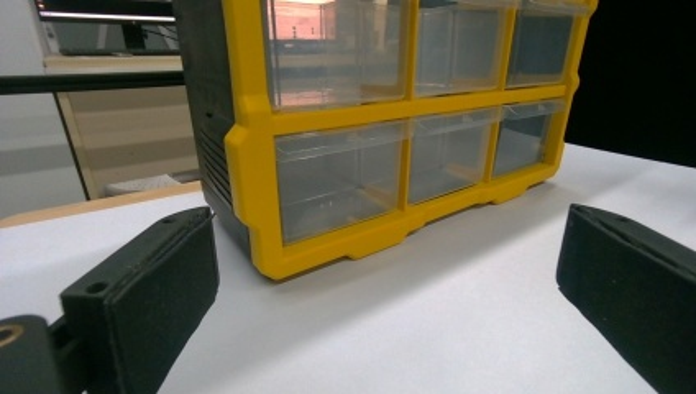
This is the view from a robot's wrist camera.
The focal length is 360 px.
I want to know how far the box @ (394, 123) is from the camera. ~10.7 inches.
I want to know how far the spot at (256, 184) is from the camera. ~8.5 inches.
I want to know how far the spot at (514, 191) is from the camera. ~15.6 inches.
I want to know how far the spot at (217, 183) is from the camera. ~10.9 inches.
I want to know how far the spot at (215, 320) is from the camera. ~8.7 inches.
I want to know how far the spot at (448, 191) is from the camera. ~13.9 inches.
